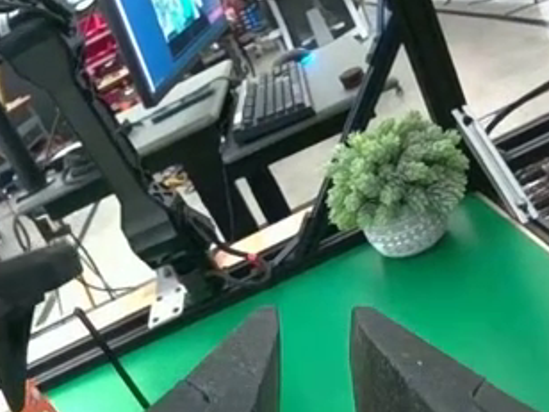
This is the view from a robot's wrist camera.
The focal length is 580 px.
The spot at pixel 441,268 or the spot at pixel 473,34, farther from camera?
The spot at pixel 473,34.
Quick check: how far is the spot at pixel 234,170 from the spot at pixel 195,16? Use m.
0.39 m.
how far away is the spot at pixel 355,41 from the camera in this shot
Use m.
1.49 m.
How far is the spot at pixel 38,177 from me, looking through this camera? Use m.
1.20 m.
